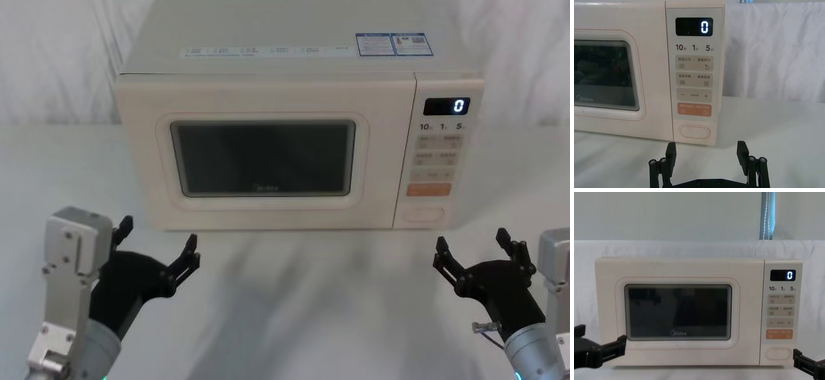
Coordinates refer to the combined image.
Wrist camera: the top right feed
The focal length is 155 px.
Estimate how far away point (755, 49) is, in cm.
54.5
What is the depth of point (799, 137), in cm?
33.5
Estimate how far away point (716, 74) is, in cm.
23.6
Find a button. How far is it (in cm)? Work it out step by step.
Pixel: (694, 131)
Endpoints: (678, 130), (710, 133)
Size in pixels = sqrt((710 - 678)^2 + (133 - 130)^2) = 32 px
Physical size ≈ 5.8 cm
Depth = focal length * physical size / size in pixels = 155 * 5.8 / 32 = 28.1 cm
